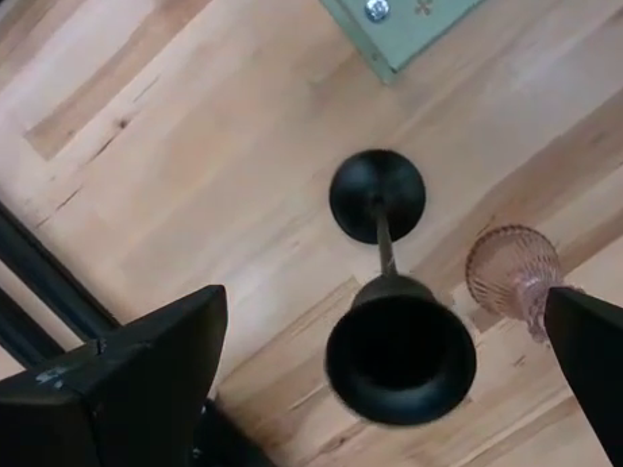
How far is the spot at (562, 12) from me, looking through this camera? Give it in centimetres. Approximately 28.0 cm.
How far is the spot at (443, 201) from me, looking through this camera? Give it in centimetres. Approximately 32.2 cm.
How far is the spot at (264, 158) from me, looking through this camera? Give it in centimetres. Approximately 33.7 cm.
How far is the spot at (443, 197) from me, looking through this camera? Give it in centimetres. Approximately 32.2 cm.
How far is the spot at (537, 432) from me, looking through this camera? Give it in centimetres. Approximately 35.4 cm.
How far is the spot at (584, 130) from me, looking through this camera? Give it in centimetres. Approximately 29.4 cm.
